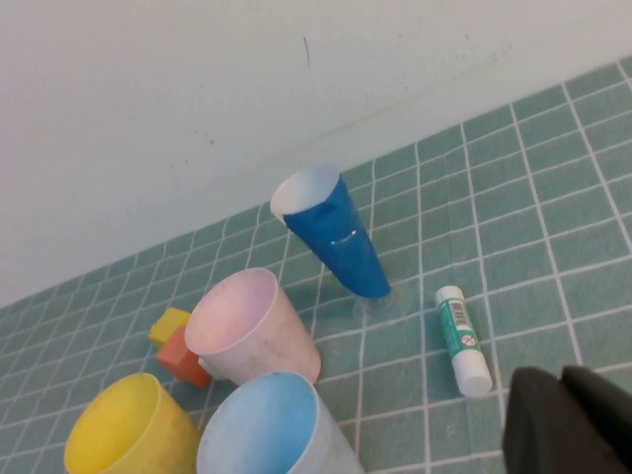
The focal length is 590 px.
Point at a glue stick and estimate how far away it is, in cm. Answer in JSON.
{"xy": [472, 375], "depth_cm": 36.4}
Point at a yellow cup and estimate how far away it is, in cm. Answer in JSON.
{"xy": [113, 443], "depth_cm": 43.4}
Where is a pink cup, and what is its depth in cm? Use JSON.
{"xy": [233, 311], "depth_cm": 46.2}
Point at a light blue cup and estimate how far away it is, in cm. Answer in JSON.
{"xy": [273, 427], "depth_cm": 36.8}
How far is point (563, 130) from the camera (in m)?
0.526
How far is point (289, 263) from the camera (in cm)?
59.5
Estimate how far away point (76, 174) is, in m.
0.746
